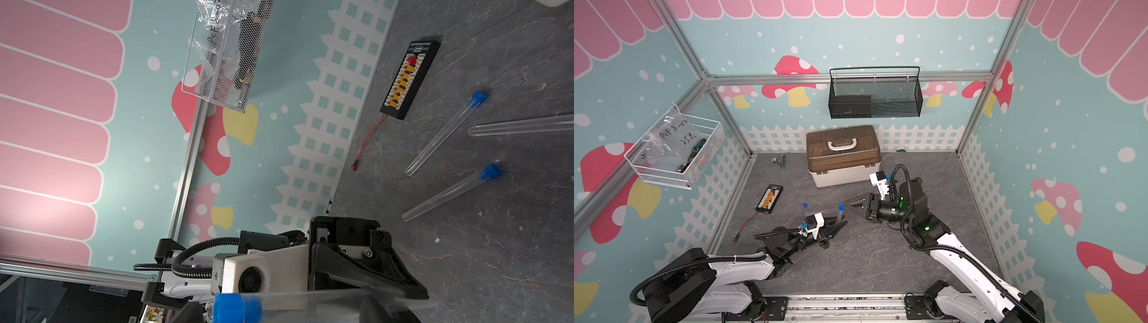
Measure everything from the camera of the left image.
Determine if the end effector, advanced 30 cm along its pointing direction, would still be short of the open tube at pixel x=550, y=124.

no

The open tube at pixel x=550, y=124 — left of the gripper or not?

no

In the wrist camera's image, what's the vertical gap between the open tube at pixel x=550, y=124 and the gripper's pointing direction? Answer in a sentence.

Move 1.7 cm up.

